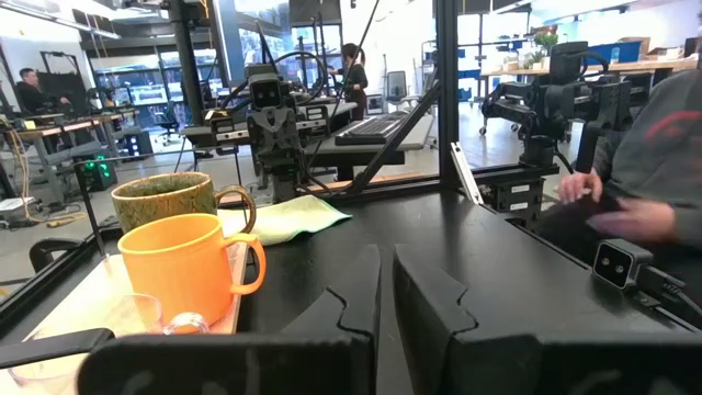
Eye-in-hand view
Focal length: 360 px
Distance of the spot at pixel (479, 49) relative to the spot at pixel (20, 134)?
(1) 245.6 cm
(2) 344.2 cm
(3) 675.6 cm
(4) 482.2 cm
4
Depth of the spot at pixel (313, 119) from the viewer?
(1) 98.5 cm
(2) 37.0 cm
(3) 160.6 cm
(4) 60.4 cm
4
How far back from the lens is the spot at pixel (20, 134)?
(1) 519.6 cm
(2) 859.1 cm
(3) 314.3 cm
3
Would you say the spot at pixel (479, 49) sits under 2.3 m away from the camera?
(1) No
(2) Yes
1
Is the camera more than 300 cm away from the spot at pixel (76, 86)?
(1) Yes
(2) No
1
